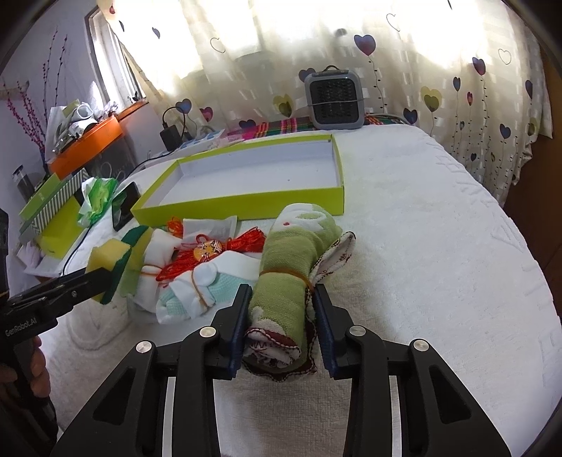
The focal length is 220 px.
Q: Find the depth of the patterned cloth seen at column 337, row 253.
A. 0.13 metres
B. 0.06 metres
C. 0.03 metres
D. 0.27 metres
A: A
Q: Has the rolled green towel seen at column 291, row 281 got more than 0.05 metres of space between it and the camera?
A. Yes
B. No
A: A
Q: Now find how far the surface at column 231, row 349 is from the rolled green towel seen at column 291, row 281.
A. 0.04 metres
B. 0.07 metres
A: A
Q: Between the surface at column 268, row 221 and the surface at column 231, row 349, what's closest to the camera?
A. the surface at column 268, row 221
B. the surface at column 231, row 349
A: B
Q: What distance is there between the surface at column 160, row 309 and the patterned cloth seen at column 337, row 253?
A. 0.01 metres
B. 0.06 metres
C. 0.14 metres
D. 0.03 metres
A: C
